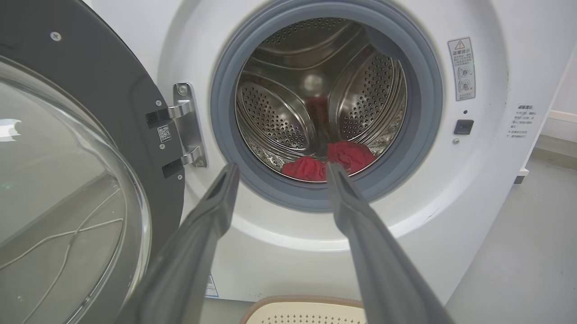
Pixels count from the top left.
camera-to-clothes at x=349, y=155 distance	23.2 inches.
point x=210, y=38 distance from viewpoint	11.9 inches.
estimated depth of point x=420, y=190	15.0 inches.
